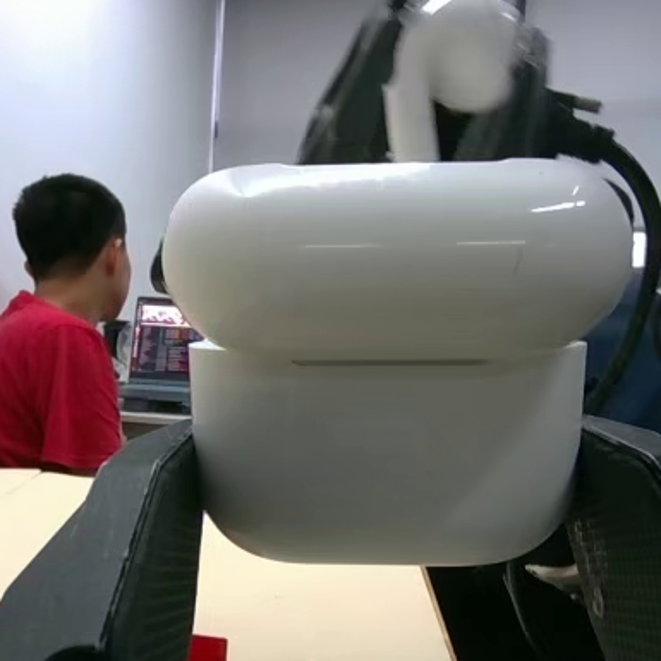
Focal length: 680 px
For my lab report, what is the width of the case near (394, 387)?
About 5.1 cm

